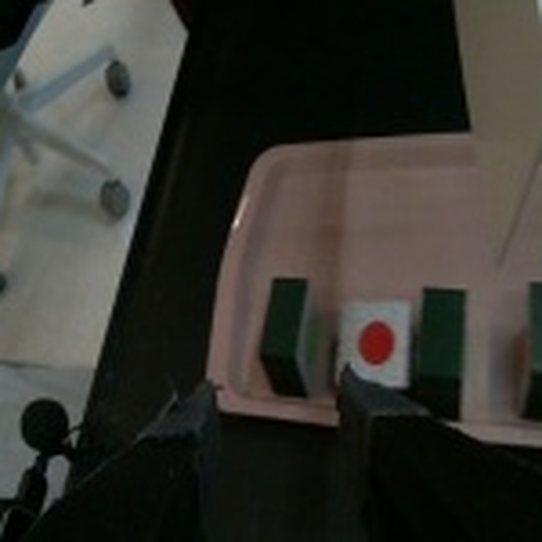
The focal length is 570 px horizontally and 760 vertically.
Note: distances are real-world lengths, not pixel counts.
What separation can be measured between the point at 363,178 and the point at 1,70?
100.1cm

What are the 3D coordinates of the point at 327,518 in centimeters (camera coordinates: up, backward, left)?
(-10.1, -30.4, -3.1)

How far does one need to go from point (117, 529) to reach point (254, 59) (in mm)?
449

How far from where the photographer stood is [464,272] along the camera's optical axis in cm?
34.8

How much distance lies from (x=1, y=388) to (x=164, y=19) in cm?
167.0

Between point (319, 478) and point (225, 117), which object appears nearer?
point (319, 478)

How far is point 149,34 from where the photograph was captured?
1916 millimetres

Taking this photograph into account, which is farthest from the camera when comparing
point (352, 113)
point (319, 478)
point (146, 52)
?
point (146, 52)

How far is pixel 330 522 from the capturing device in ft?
0.992

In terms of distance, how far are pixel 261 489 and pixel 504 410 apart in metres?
0.135

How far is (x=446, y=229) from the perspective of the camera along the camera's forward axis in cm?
36.6

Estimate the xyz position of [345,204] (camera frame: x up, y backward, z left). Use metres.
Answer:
(0.034, -0.394, -0.050)

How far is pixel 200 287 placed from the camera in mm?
394

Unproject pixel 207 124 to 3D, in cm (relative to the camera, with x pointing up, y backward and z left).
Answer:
(8.9, -47.4, 5.2)

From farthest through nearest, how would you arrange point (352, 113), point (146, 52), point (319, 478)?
point (146, 52) > point (352, 113) > point (319, 478)

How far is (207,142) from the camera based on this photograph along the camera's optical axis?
46.3 centimetres

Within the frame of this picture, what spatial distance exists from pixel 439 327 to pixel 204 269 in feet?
0.556

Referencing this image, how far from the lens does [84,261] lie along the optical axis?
148.3 cm

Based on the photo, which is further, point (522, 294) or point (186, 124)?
point (186, 124)

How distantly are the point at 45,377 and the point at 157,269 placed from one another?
11.2cm

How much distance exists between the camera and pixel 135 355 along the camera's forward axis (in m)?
0.380

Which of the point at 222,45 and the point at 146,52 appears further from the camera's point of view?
the point at 146,52

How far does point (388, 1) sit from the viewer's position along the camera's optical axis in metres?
0.493
